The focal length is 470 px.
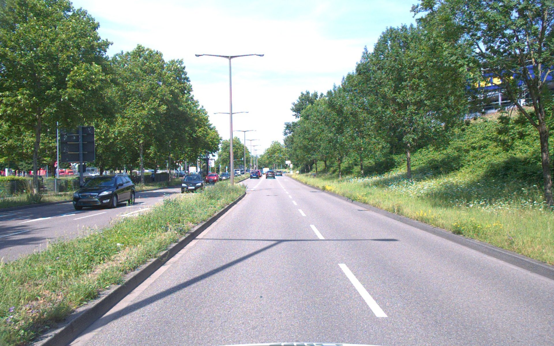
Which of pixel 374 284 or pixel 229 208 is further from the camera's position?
pixel 229 208

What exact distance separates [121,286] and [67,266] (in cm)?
92

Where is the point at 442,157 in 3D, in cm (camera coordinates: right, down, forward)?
(1263, -96, 3655)

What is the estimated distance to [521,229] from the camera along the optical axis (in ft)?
29.8

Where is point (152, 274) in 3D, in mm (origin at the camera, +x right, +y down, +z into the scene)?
(-1931, 1489, 6977)

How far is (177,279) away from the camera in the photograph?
22.1 feet

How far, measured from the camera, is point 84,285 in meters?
4.98

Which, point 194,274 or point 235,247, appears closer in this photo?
point 194,274

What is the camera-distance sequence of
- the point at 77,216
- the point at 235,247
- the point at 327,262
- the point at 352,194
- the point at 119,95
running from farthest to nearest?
the point at 119,95 → the point at 352,194 → the point at 77,216 → the point at 235,247 → the point at 327,262

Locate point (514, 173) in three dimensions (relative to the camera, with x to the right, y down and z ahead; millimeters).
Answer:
(10083, 146, 20169)

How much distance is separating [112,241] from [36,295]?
386cm

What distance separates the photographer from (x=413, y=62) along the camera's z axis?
14857mm

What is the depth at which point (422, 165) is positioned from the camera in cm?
3794

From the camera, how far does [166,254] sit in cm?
800

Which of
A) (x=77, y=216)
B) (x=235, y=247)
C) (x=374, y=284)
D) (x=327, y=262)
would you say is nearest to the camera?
(x=374, y=284)

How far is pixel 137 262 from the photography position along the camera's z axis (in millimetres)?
6615

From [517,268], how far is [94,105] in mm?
26781

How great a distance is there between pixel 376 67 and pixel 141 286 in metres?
24.1

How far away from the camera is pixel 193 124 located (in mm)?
56006

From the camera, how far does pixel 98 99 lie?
94.2 ft

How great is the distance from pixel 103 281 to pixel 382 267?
14.3 feet

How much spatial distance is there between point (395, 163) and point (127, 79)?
94.7 feet

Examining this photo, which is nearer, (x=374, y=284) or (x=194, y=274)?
(x=374, y=284)
